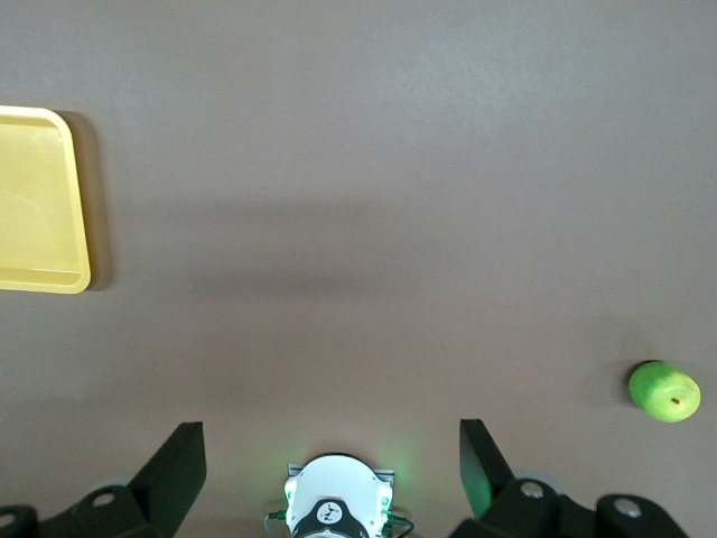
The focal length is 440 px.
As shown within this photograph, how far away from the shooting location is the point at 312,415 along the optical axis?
0.722 m

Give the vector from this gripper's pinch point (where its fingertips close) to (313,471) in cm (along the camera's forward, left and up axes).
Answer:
(56.1, 7.0, -27.7)

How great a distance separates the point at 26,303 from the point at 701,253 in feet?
3.358

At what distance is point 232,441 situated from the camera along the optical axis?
0.748 metres

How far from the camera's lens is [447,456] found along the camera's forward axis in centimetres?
73.1

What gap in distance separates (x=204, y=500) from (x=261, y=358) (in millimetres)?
326

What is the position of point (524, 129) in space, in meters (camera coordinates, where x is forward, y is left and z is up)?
(0.567, -0.215, 0.186)

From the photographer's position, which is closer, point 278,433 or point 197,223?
point 197,223

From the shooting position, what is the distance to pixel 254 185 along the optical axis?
612mm

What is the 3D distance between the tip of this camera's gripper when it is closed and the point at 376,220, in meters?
0.473

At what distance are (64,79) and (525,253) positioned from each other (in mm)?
683

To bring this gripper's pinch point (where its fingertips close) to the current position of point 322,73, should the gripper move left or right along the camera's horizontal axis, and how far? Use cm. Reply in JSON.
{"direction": "left", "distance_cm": 4.0}

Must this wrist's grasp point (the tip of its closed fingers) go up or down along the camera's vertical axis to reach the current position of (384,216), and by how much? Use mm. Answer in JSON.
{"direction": "up", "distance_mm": 136}

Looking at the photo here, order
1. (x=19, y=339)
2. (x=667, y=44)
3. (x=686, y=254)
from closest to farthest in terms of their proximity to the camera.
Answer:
(x=667, y=44) → (x=686, y=254) → (x=19, y=339)

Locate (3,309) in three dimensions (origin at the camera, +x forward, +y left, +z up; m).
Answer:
(0.698, 0.580, -0.064)

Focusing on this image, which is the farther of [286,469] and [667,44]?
[286,469]

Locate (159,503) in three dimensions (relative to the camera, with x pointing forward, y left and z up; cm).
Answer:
(11.6, 5.5, -6.3)

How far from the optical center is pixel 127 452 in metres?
0.768

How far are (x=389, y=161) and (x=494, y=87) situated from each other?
0.163 meters

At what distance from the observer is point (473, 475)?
13.2 cm

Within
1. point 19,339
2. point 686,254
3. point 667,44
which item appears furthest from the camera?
point 19,339

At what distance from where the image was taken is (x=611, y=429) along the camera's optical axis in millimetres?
696

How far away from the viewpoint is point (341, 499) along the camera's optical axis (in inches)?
26.24

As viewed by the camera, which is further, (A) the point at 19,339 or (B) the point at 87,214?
(A) the point at 19,339

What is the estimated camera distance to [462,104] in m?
0.563

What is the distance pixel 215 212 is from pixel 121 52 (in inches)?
9.42

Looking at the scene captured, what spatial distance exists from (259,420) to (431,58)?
0.614 meters
